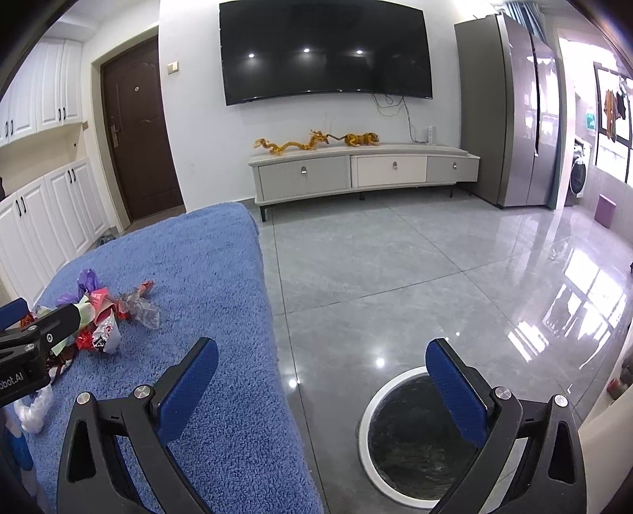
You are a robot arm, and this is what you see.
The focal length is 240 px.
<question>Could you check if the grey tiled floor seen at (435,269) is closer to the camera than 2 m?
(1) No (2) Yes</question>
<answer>(2) Yes</answer>
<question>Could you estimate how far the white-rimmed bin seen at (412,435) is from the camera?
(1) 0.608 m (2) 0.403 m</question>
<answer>(2) 0.403 m</answer>
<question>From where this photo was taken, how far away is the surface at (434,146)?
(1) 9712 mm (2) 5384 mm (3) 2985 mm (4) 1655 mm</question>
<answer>(4) 1655 mm</answer>
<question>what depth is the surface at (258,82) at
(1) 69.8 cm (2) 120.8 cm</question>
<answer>(2) 120.8 cm</answer>
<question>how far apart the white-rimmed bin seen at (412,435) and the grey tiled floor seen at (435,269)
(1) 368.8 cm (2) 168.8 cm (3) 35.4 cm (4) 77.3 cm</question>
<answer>(4) 77.3 cm</answer>
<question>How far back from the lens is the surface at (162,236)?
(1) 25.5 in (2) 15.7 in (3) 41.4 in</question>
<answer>(2) 15.7 in</answer>
